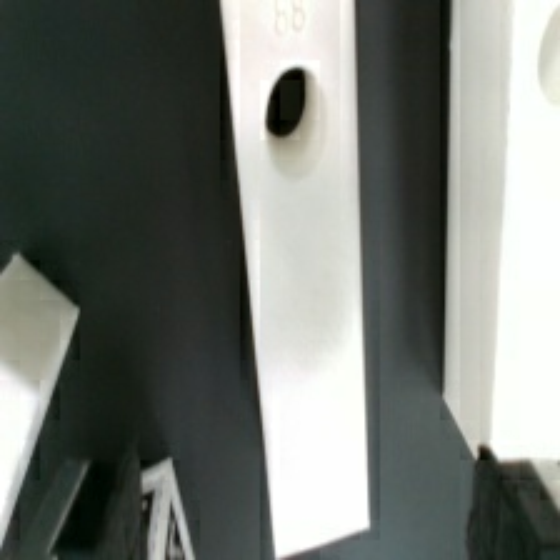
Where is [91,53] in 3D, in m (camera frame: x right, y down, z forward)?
(-0.057, -0.037, 0.117)

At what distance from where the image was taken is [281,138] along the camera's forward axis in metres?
0.123

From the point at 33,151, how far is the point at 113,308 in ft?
0.117

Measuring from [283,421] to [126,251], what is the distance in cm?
6.1

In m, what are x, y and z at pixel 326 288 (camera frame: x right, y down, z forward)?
(0.011, 0.002, 0.107)

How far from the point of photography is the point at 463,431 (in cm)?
14.4

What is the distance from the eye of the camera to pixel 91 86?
0.389 ft

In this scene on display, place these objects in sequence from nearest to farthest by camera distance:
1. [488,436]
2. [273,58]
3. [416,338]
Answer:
[273,58]
[488,436]
[416,338]

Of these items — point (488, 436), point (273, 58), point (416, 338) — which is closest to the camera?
point (273, 58)

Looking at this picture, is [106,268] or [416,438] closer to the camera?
[106,268]

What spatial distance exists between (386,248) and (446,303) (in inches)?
1.10

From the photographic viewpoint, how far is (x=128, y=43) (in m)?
0.118

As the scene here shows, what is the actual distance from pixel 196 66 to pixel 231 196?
0.025 metres

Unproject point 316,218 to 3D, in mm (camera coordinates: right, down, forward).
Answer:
(8, -8, 103)

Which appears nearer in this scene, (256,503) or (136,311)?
(136,311)

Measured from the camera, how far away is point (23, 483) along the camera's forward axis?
0.141m

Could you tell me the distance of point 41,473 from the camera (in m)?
0.142

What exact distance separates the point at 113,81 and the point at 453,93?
10.9cm

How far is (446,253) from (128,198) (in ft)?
0.366

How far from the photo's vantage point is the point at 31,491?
0.467ft

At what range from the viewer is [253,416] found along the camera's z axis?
0.489 feet

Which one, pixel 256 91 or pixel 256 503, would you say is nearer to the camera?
pixel 256 91

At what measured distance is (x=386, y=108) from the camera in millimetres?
132
